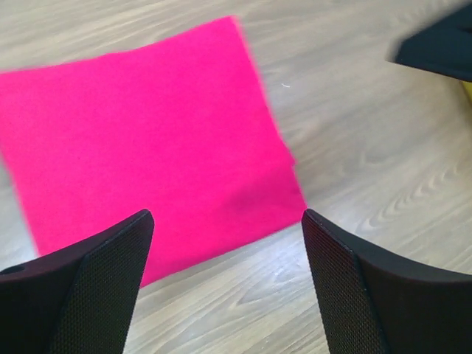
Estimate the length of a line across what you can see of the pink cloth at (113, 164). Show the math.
Real size ≈ 26.2 cm
Opposite edges: (20, 199), (267, 107)
Size in pixels = sqrt((267 - 20)^2 + (199 - 107)^2) = 264 px
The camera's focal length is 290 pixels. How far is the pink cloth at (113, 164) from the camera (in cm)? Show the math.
Depth = focal length * real size / size in pixels = 290 * 26.2 / 264 = 28.8 cm
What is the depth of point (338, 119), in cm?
34.9
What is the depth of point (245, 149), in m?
0.312
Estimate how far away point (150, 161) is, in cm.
29.0
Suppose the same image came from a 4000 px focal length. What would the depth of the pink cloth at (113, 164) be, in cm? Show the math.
Depth = focal length * real size / size in pixels = 4000 * 26.2 / 264 = 397.0 cm
